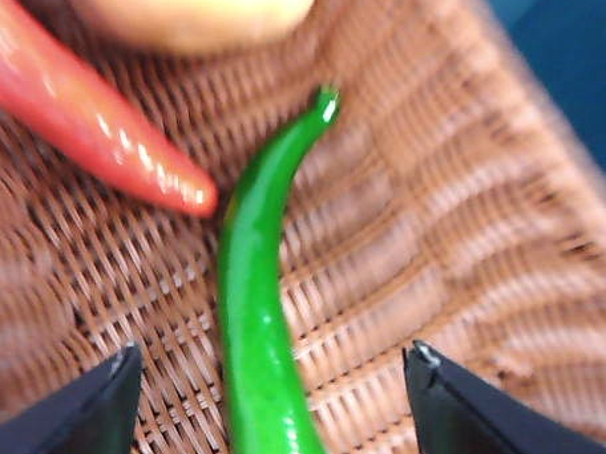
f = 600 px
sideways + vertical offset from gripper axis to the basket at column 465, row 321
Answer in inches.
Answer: 2.9 to the right, 1.5 down
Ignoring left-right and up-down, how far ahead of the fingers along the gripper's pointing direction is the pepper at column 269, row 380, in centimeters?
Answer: 5.5
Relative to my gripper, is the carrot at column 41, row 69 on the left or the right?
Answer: left
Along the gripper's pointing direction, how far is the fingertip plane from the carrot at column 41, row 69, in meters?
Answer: 0.094
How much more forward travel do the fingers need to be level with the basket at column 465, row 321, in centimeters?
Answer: 9.0
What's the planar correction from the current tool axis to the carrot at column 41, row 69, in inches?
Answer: 3.1 to the left, 2.2 up
